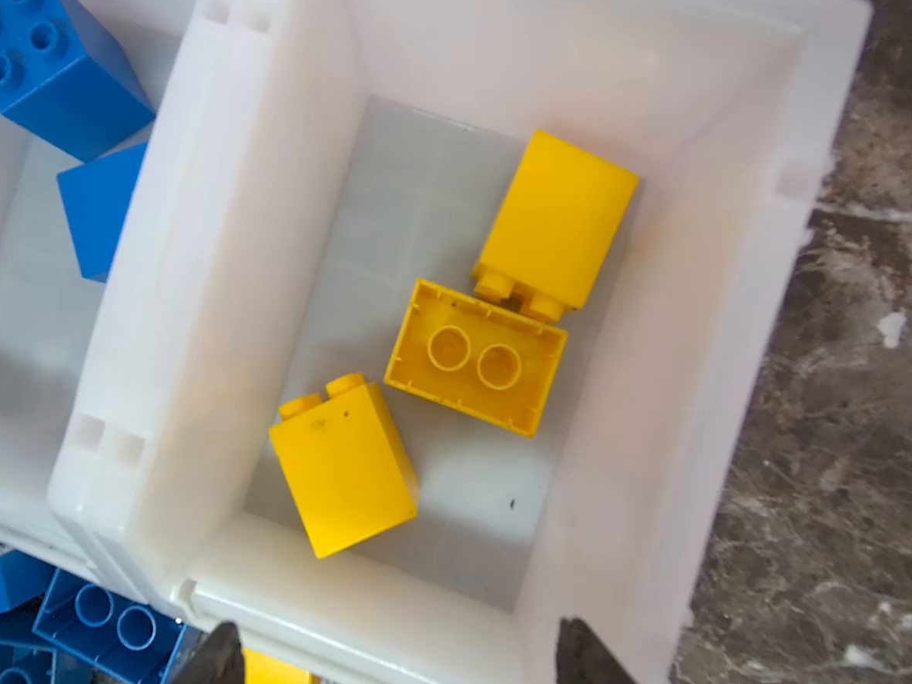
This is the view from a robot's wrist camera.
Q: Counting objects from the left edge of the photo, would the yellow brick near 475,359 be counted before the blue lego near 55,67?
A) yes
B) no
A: B
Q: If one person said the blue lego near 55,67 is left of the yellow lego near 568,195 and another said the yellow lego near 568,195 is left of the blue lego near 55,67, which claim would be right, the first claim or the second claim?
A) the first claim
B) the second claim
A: A
